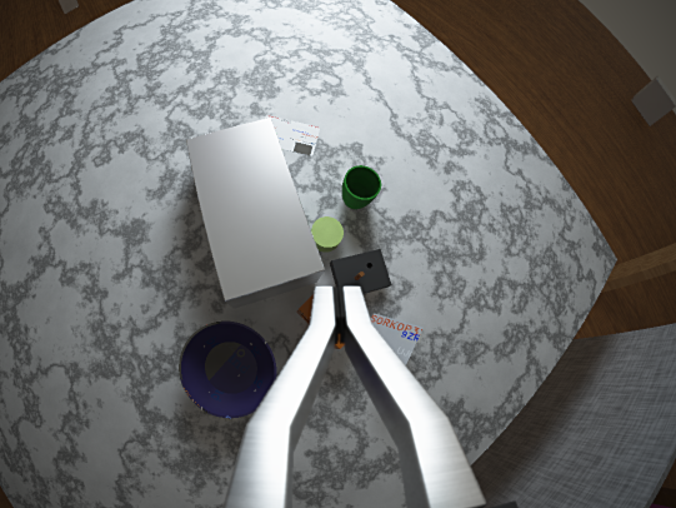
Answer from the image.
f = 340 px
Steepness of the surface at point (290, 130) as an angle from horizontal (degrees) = 0
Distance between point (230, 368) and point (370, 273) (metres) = 0.210
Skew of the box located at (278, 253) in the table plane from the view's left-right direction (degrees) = 69
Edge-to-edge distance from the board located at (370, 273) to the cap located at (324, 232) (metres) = 0.015
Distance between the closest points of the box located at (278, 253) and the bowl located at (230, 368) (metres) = 0.018
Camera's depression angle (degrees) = 72
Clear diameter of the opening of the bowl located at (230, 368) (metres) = 0.106
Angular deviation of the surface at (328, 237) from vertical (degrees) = 90
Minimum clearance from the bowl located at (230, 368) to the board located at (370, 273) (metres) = 0.107
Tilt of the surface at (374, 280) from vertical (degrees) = 89
